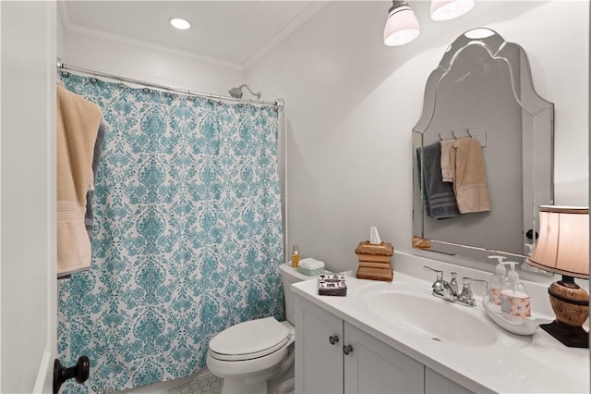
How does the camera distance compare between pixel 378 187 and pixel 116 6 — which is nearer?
pixel 378 187

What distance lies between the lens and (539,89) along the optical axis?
101 cm

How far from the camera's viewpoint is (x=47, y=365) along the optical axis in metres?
0.52

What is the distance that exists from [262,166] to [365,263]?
3.69ft

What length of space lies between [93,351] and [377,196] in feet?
5.97

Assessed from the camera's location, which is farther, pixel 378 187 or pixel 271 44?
pixel 271 44

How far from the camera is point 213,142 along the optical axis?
2021 mm

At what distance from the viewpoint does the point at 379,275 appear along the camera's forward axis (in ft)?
4.50

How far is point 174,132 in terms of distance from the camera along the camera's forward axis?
1881 mm

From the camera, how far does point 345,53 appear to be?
176 centimetres

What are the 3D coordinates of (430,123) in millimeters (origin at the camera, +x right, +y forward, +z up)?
(610, 1329, 331)

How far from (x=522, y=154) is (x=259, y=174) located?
1566 mm

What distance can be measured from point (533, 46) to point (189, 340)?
2281mm

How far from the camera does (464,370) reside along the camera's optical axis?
0.72m

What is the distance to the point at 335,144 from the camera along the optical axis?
184cm

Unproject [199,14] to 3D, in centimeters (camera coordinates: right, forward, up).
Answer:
(-67, 205, 127)

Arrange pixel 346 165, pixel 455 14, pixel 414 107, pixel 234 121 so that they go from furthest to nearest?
pixel 234 121 → pixel 346 165 → pixel 414 107 → pixel 455 14

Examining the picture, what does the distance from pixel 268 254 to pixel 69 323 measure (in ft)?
4.00

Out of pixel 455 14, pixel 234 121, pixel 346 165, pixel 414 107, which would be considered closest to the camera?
pixel 455 14

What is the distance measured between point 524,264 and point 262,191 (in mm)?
1585

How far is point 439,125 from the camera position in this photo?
4.27ft

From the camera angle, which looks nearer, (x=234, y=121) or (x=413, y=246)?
(x=413, y=246)

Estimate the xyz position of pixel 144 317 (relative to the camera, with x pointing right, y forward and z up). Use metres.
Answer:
(-0.91, 1.78, -0.73)
